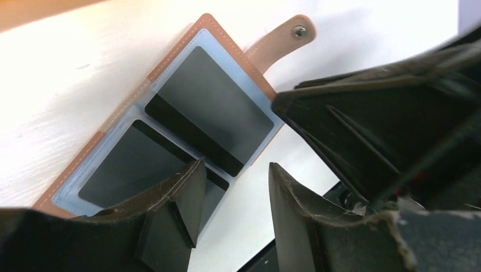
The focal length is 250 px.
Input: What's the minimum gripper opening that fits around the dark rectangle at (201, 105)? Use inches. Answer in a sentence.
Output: For the dark rectangle at (201, 105), the width is 2.3 in.
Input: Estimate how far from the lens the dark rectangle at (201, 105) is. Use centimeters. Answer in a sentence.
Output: The distance between the lens and the dark rectangle at (201, 105) is 17.6 cm.
